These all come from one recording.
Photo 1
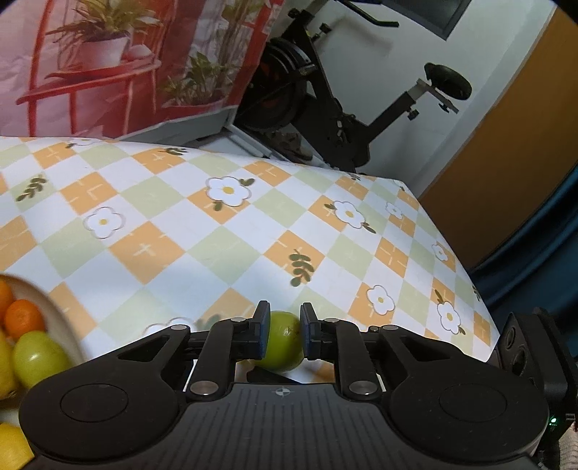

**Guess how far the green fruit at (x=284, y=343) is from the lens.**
14.8 cm from the camera.

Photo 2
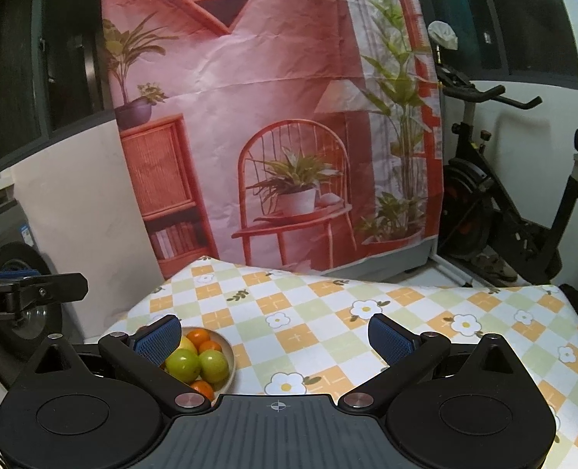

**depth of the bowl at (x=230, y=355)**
It's 38.4 cm away.

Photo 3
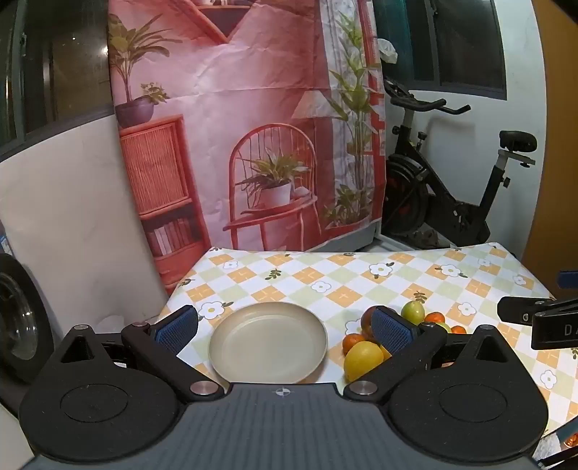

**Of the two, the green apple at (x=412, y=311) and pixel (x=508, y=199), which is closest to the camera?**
It's the green apple at (x=412, y=311).

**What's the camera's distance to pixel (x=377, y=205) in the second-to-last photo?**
Around 111.3 cm.

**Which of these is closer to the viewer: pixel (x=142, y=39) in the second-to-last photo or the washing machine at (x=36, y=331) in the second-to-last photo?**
Pixel (x=142, y=39) in the second-to-last photo is the nearer one.

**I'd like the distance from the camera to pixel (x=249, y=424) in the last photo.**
Roughly 4.8 cm from the viewpoint.

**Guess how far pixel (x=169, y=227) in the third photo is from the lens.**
Roughly 86.7 cm from the viewpoint.

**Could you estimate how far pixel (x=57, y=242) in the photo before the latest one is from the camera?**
The camera is 98.5 cm from pixel (x=57, y=242) in the photo before the latest one.

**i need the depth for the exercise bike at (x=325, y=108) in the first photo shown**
104.3 cm.

